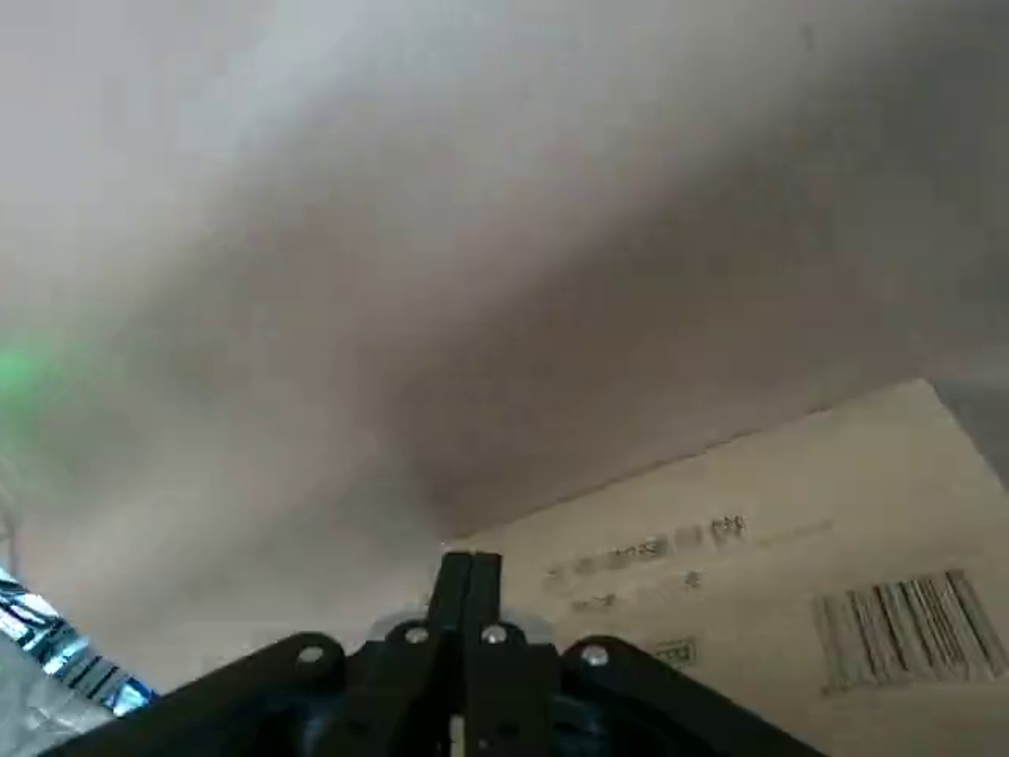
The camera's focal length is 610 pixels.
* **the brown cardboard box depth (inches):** 9.7
